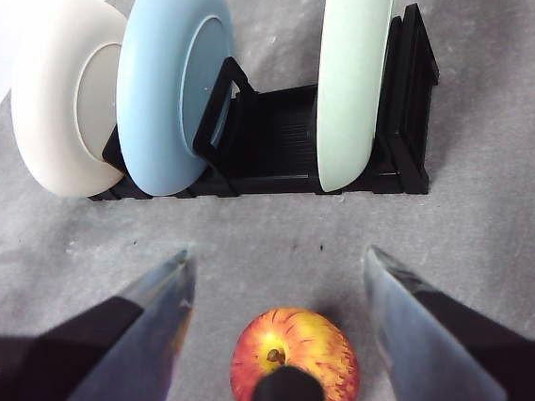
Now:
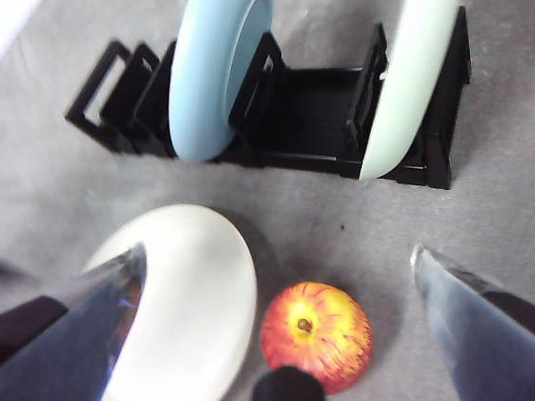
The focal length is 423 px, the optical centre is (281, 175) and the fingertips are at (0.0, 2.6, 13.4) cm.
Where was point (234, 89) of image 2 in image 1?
[194, 116]
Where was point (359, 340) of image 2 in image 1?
[336, 367]
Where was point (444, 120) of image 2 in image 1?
[405, 120]
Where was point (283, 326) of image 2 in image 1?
[252, 360]
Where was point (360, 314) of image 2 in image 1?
[337, 338]
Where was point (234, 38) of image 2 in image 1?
[181, 61]
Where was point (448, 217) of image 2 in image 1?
[430, 223]
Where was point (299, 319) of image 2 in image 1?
[270, 350]
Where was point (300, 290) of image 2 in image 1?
[270, 317]
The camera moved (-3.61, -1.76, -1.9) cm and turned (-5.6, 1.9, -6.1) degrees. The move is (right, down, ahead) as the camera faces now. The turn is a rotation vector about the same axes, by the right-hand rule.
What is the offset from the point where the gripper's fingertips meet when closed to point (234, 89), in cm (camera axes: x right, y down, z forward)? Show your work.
In image 1: (194, 116)
Lens distortion: small
With the camera's turn undone = (194, 116) rotated by (5.6, -1.9, 6.1) degrees = (187, 63)
Shift in x = 187 - 234 = -47 px
Pixels from centre = 187 - 281 = -94 px
Depth = (focal length × move right - pixels from centre × move ahead) / shift = (423 × (-3.61) - (-94) × (-1.9)) / (-47) = (-1527.03 - 178.6) / (-47) = -1705.63 / (-47) = 36.3 cm
Right of the camera = (x - centre x) × depth / focal length = (234 - 281) × 36.3 / 423 = -4.0 cm
Down from the camera = (y - centre y) × depth / focal length = (89 - 175) × 36.3 / 423 = -7.4 cm
Offset = (right, down, depth) - fingertips = (-4.0, -7.4, 36.3) - (0.0, 2.6, 13.4) = (-4.0, -10.0, 22.9) cm
Between the fingers? no
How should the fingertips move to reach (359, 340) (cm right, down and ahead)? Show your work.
In image 1: (336, 367)
Lens distortion: small
With the camera's turn undone = (336, 367) rotated by (5.6, -1.9, 6.1) degrees = (302, 322)
Shift in x = 302 - 359 = -57 px
Pixels from centre = 302 - 281 = 21 px
Depth = (focal length × move right - pixels from centre × move ahead) / shift = (423 × (-3.61) - 21 × (-1.9)) / (-57) = (-1527.03 - (-39.9)) / (-57) = -1487.13 / (-57) = 26.1 cm
Right of the camera = (x - centre x) × depth / focal length = (359 - 281) × 26.1 / 423 = 4.8 cm
Down from the camera = (y - centre y) × depth / focal length = (340 - 175) × 26.1 / 423 = 10.2 cm
Offset = (right, down, depth) - fingertips = (4.8, 10.2, 26.1) - (0.0, 2.6, 13.4) = (4.8, 7.6, 12.7) cm
Between the fingers? no
